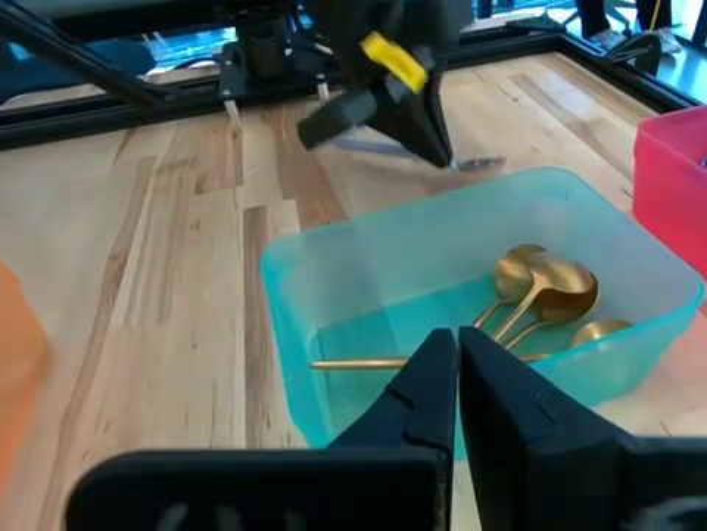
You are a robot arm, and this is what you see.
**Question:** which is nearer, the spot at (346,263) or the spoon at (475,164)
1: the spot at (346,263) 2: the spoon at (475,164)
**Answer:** 1

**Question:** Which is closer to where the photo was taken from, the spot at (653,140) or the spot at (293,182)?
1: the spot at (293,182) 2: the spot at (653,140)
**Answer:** 2

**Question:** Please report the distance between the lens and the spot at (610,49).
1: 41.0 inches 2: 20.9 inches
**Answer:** 2

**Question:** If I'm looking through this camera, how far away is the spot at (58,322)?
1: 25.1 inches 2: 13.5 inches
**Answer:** 2

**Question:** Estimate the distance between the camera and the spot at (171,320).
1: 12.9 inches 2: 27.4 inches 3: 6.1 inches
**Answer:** 1

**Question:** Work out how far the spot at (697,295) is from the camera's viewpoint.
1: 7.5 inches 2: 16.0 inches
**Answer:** 1

